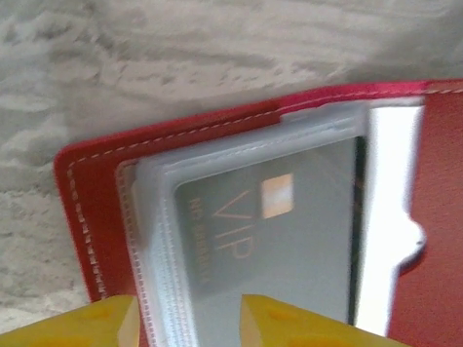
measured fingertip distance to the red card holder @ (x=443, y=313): 9.6 cm
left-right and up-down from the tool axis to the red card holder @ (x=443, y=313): 8.7 cm right, 2.8 cm down
